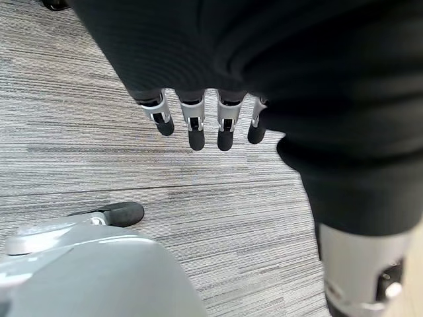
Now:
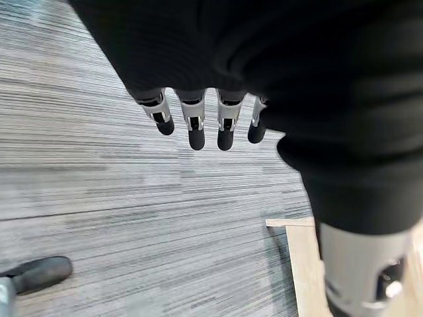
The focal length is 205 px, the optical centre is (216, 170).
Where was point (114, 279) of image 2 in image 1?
[203, 241]
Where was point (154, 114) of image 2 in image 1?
on the gripper
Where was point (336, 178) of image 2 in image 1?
on the gripper
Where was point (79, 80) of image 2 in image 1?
hidden
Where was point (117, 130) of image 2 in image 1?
hidden
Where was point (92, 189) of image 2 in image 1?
[186, 166]
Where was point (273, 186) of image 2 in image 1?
hidden
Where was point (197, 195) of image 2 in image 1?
[262, 177]
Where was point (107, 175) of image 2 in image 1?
[196, 156]
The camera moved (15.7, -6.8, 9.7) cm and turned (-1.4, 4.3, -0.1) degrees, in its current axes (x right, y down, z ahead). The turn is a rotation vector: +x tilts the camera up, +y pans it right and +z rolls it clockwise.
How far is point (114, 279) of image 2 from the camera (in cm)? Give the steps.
Match in image 1: (203, 241)
Lens distortion: small
With the camera's turn undone = (203, 241) rotated by (1.4, -4.3, 0.1) degrees = (187, 236)
Parallax in x = 187 - 114 = 73 px
Pixels from centre = 187 - 216 = -29 px
Depth = (focal length · move right - pixels from centre · move ahead) / parallax = (205 · 15.7 - (-29) · 9.7) / 73 = (3218.5 - (-281.3)) / 73 = 3499.8 / 73 = 47.9 cm
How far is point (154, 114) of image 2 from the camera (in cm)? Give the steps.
Match in image 1: it moves with the camera, so can't triangulate
Depth by eye ≈ 14.7 cm
